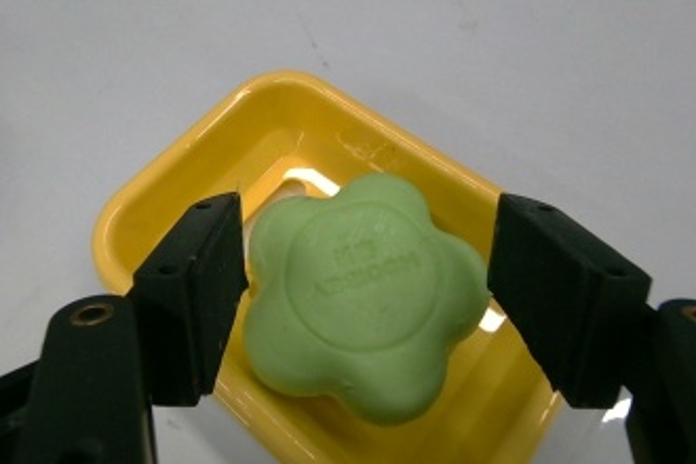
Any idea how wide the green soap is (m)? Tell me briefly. Close to 0.059 meters.
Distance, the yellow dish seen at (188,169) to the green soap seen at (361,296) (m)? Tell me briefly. Just about 0.074 meters.
